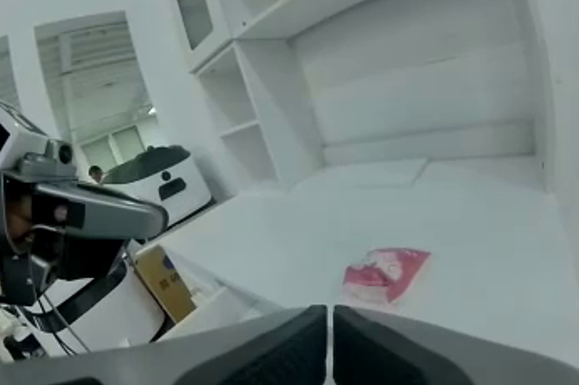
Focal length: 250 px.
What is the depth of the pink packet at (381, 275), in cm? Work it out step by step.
Real size ≈ 8.9 cm
Endpoints: (346, 270), (414, 280)
Size in the image = sqrt((414 - 346)^2 + (280 - 270)^2) = 69 px
Distance from the camera = focal length * real size / size in the image = 250 * 8.9 / 69 = 32.2 cm
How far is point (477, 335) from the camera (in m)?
0.213
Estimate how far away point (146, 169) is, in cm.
117.2
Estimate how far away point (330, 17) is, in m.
0.733
